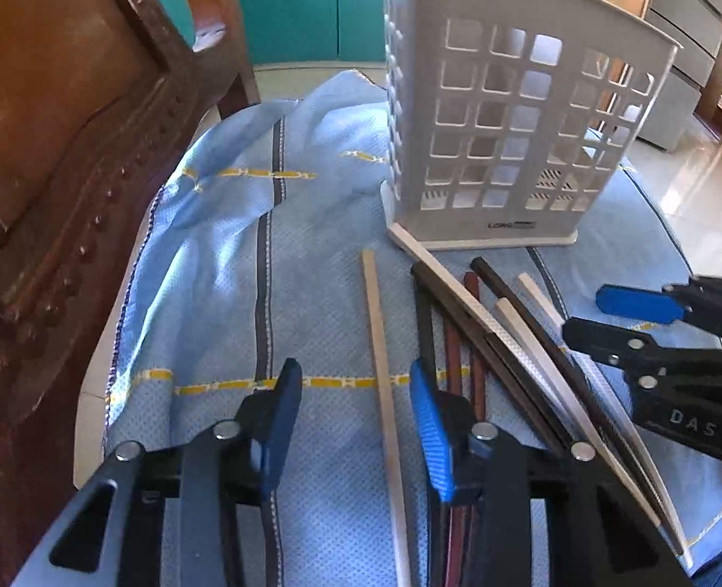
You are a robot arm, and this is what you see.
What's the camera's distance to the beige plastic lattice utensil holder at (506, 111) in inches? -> Its depth is about 4.6 inches.
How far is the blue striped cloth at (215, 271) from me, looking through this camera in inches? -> It's about 6.8 inches away.
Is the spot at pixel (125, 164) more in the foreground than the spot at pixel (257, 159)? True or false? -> True
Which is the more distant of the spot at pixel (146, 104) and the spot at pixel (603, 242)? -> The spot at pixel (603, 242), I'd say.
